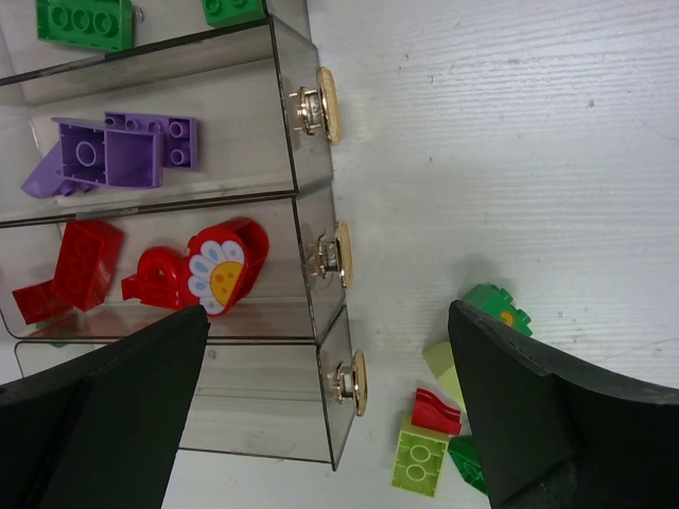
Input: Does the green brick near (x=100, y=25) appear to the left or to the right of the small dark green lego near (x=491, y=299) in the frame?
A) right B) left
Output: B)
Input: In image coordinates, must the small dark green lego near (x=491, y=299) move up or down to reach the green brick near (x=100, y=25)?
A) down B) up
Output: B)
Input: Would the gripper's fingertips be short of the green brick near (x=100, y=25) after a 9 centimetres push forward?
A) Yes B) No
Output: A)
